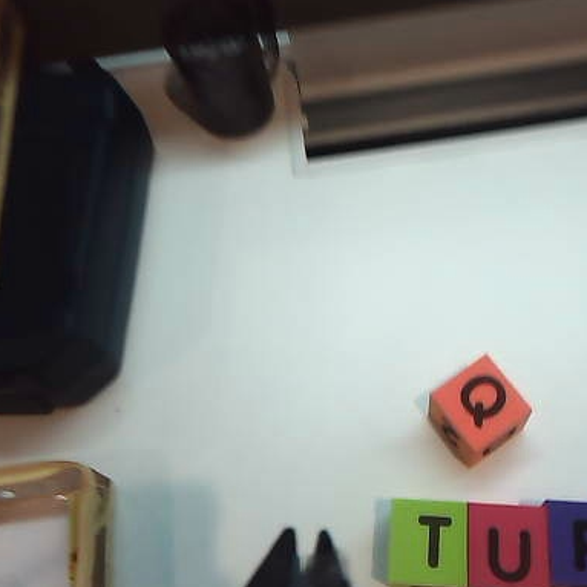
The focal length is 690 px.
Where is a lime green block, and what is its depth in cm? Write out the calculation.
Position in the image: (428, 531)
Opposite edges: (389, 542), (466, 545)
Apparent size = √((466 − 389)² + (545 − 542)²) = 77 px
Real size ≈ 4.8 cm
Distance = focal length × real size / apparent size = 690 × 4.8 / 77 = 43.0 cm
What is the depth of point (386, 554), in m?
0.489
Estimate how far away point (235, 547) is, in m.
0.497
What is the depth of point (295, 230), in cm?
60.5
